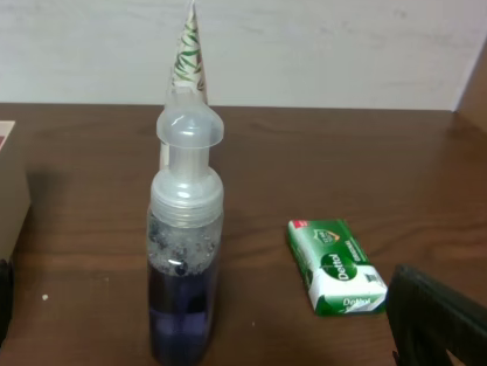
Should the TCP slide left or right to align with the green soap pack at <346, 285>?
Right
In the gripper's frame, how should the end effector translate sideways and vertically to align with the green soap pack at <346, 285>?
Right by 109 millimetres, then down by 135 millimetres
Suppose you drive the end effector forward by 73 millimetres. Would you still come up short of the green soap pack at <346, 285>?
Yes
